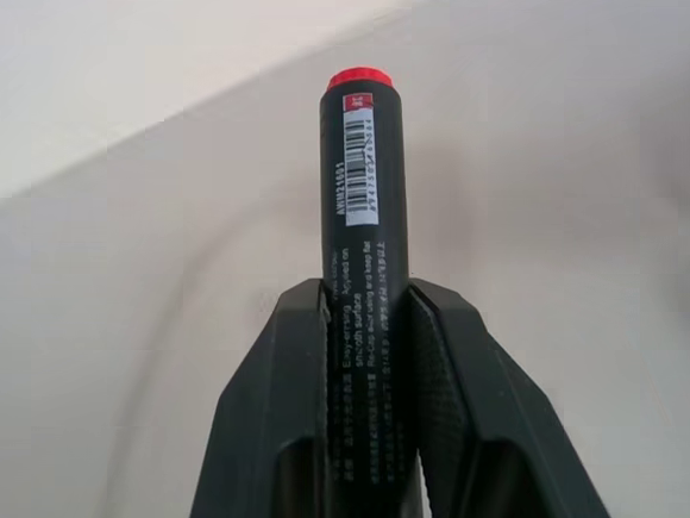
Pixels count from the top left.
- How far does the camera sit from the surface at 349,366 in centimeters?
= 8.3
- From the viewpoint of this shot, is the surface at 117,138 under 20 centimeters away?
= Nope.
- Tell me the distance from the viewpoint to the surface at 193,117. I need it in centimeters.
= 26.2
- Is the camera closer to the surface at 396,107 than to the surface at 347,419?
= Nope.
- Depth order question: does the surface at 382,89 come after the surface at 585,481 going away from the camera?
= Yep.
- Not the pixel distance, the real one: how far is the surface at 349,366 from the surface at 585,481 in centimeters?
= 4.0
